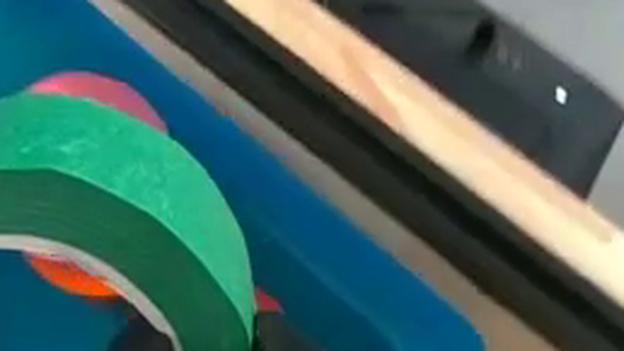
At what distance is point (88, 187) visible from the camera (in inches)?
3.58

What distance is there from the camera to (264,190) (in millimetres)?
240

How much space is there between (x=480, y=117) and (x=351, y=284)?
428 mm

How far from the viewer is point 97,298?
27.1 cm

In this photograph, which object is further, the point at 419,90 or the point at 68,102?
the point at 419,90

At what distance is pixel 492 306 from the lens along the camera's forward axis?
278 mm

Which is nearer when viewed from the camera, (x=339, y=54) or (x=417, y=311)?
(x=417, y=311)

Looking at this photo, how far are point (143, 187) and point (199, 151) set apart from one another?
0.147 meters

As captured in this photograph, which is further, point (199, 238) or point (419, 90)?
point (419, 90)

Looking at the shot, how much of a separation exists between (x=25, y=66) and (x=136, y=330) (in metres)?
0.177

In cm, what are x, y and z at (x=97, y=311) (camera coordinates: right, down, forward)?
(-7.7, 4.9, 27.3)

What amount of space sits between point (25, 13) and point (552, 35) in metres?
1.106

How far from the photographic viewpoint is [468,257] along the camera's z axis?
0.877 ft

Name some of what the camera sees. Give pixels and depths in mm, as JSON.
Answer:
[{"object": "green tape roll", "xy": [20, 291], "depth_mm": 274}]

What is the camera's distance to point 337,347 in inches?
10.66

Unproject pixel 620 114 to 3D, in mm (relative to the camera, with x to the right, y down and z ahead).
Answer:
(234, -46, 676)

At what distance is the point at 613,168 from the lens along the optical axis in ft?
3.937

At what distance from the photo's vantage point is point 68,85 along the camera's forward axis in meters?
0.240
